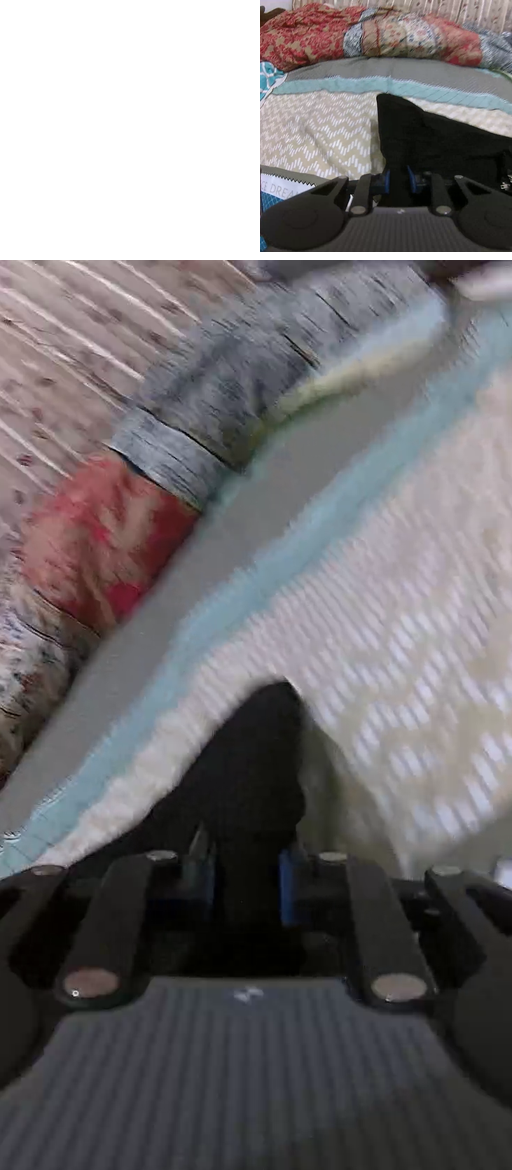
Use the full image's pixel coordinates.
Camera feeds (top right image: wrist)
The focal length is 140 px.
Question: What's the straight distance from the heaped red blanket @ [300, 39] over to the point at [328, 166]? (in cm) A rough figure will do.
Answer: around 67 cm

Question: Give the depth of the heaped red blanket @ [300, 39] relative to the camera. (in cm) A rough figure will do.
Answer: around 53 cm

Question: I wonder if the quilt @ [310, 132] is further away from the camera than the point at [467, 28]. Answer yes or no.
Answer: no

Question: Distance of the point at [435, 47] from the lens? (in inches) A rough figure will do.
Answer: around 21 in

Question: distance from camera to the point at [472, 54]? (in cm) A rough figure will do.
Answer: around 54 cm

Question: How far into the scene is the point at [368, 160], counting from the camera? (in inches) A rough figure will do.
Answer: around 10 in

